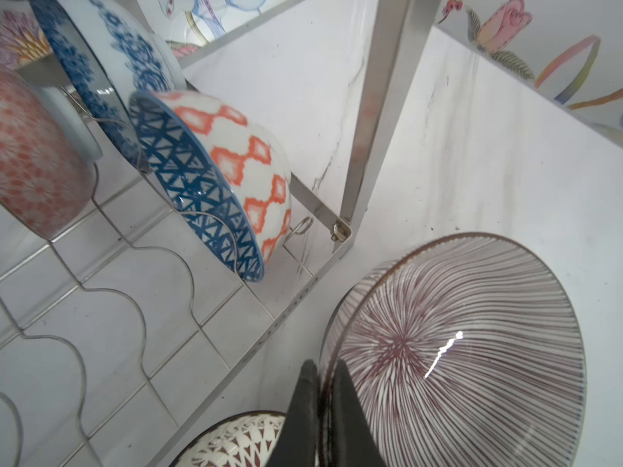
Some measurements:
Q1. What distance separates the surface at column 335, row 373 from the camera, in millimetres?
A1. 86 mm

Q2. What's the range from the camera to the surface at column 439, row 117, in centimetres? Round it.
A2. 30 cm

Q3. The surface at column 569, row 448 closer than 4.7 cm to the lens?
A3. no

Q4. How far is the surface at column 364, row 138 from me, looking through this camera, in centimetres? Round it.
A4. 11 cm

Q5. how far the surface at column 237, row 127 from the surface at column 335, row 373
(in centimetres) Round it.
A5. 11 cm

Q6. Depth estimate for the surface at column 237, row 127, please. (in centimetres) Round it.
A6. 13 cm

